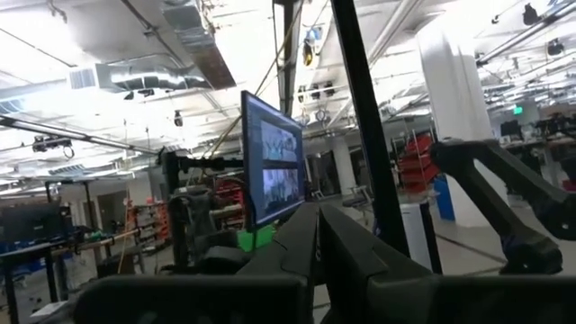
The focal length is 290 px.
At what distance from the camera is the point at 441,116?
12.720 ft

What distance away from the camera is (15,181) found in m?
4.358

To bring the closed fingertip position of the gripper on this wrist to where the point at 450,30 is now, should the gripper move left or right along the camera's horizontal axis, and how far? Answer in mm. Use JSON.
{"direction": "right", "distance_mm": 2075}

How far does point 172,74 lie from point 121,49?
0.591 metres

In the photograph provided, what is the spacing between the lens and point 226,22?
311.5cm

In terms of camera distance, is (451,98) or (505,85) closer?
(451,98)

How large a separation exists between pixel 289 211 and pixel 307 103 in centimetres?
417.2

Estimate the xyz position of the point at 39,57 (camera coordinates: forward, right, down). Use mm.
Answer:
(3115, -2716, -1163)

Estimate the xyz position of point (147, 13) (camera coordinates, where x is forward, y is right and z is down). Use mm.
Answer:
(2863, -1423, -1505)

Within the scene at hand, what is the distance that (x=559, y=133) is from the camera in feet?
13.450

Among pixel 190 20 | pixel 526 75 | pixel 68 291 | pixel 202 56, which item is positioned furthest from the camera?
pixel 526 75

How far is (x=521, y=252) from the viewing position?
0.537m

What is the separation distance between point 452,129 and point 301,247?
428.3cm

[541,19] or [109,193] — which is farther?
[109,193]

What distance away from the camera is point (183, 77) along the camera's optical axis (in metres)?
3.670

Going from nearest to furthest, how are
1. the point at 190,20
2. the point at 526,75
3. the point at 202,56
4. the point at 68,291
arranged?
the point at 190,20
the point at 202,56
the point at 68,291
the point at 526,75

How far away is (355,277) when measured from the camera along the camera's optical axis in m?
0.064

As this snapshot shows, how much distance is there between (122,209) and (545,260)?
17.662 feet

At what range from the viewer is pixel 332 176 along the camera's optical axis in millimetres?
5014

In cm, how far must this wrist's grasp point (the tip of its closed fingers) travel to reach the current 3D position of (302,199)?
130.6

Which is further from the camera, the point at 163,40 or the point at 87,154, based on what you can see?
the point at 87,154

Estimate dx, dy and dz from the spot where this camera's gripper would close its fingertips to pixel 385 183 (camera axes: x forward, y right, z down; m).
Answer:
(0.427, 0.165, 0.015)

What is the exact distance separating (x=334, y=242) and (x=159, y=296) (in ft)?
0.174

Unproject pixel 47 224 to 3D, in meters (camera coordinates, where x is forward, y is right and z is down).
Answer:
(3.532, -2.983, 0.732)

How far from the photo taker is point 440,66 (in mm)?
3815

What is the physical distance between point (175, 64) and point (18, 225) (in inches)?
101.59

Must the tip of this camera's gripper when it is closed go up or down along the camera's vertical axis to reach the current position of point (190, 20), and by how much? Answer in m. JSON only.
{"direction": "up", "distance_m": 1.347}
